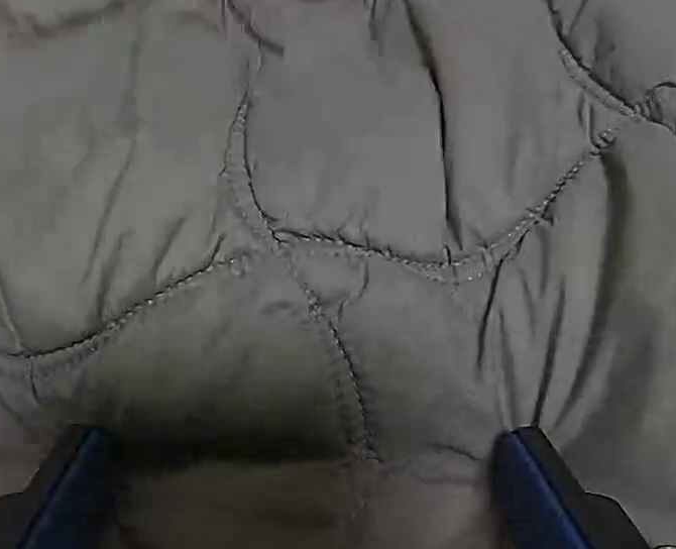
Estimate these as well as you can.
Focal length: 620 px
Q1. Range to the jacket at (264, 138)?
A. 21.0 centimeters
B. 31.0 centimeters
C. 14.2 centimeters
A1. C

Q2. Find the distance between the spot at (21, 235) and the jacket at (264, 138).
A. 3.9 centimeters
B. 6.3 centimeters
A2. B

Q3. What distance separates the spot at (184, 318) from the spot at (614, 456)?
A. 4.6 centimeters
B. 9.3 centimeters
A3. B

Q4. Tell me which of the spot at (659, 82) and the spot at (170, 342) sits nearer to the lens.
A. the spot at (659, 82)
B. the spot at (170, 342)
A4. B

